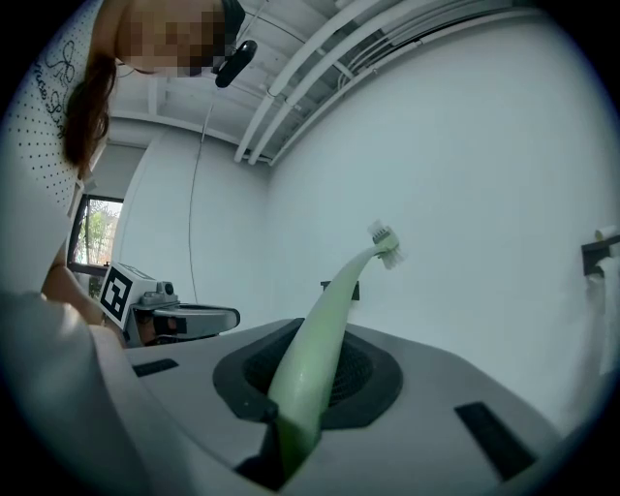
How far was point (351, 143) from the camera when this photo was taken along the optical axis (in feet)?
2.712

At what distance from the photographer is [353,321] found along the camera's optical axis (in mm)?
684

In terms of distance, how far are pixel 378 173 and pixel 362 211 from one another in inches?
8.47

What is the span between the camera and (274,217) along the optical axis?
1.543m

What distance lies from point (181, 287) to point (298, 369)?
1522mm

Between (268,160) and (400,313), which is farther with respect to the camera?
(268,160)

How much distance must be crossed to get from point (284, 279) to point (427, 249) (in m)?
1.052

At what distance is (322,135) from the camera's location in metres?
1.089

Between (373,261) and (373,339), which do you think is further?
(373,261)

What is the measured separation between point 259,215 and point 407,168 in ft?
4.953

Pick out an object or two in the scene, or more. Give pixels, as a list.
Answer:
- brush (325, 344)

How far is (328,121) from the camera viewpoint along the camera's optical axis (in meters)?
1.043

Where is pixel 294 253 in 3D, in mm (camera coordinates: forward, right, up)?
(1152, -129, -45)

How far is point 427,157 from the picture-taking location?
1.564 feet

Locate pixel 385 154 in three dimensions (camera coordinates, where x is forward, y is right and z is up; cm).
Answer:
(64.0, 38.5, 48.6)

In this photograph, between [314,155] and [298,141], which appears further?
[298,141]

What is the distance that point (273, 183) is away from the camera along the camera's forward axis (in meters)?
1.731

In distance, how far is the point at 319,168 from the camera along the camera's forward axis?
1058 millimetres
